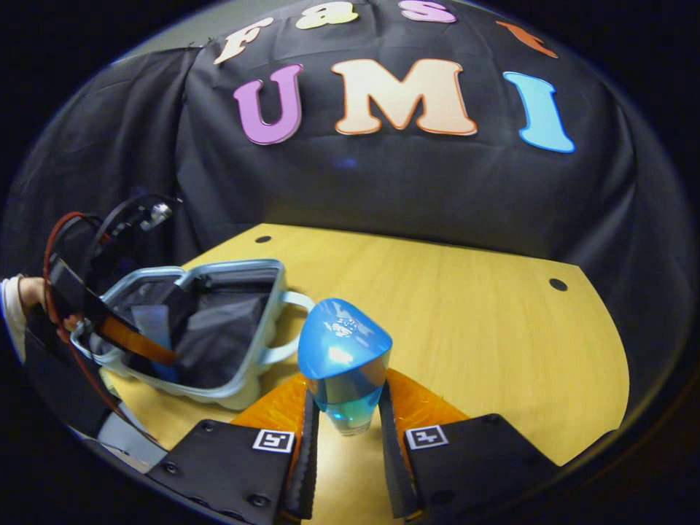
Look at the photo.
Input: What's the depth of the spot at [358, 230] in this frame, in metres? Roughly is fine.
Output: 0.72
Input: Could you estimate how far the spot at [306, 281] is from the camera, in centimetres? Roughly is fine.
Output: 50
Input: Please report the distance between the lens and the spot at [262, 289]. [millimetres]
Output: 441
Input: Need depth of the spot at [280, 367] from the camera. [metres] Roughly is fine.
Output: 0.29
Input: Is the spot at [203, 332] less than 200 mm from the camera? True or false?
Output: false
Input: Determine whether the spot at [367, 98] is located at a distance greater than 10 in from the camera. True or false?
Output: true
